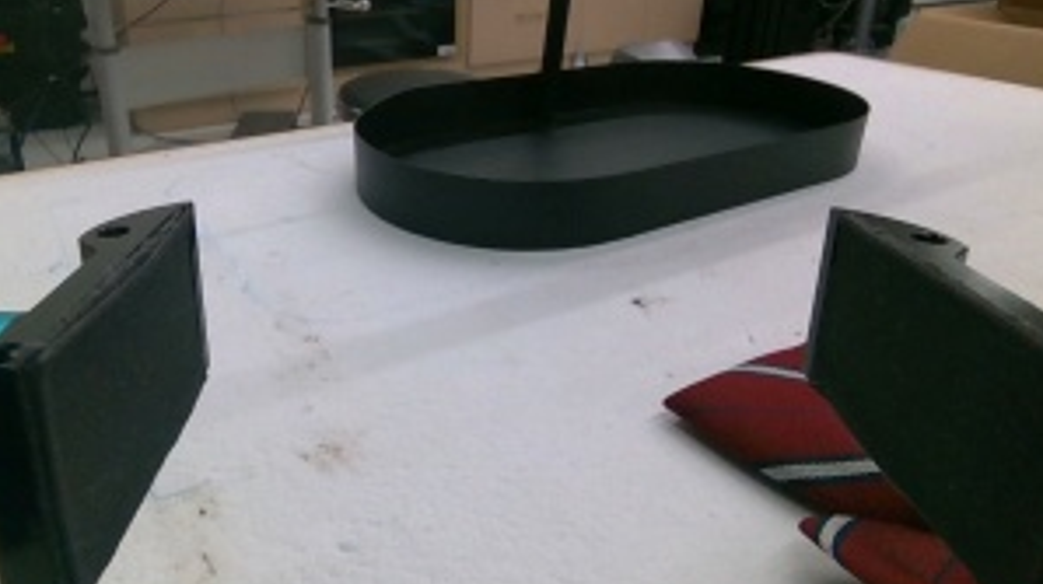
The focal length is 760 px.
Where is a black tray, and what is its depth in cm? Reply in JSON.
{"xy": [572, 159], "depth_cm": 41.0}
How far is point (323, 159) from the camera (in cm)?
40.8
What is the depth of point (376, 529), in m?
0.172
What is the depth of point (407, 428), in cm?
20.7
